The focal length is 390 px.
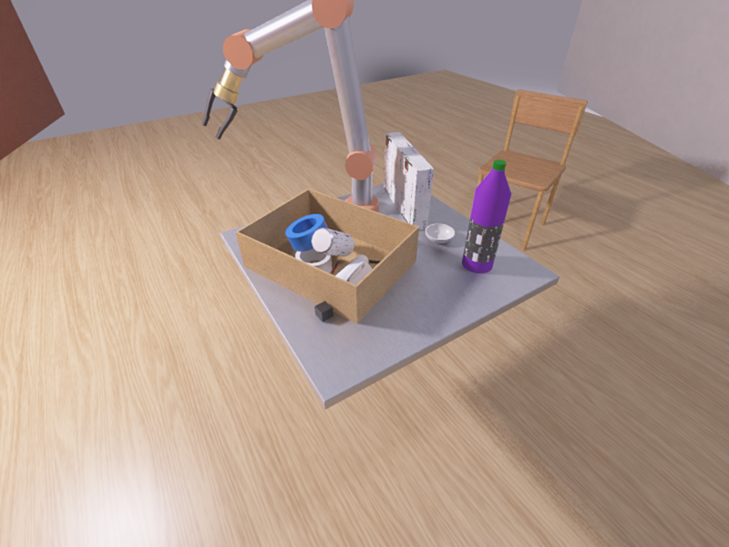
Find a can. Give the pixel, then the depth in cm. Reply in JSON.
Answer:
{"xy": [333, 242], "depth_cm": 100.7}

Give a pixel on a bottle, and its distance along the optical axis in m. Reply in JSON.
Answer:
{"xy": [487, 220], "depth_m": 0.997}

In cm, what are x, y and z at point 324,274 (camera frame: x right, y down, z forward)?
(-9.4, 0.3, 92.8)

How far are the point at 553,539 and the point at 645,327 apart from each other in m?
1.269

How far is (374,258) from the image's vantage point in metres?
1.158

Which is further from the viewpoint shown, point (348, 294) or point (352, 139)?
point (352, 139)

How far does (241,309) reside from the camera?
2.183 meters

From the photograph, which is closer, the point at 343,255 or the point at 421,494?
the point at 343,255

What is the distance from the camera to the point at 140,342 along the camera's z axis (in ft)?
6.577

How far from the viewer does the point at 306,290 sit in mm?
1011

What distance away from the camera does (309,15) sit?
1.013m

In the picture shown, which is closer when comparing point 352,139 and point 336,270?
point 336,270

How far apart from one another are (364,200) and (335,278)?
0.487m

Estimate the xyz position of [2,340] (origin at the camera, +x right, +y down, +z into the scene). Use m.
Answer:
(-1.865, 0.345, 2.020)

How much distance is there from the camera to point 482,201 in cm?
97.6

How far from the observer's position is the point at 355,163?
122.1 cm

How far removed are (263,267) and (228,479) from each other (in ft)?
3.036

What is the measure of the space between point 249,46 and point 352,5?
1.048 feet

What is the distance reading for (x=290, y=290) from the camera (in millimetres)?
1057

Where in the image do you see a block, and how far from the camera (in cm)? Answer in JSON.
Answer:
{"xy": [323, 311], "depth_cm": 94.9}
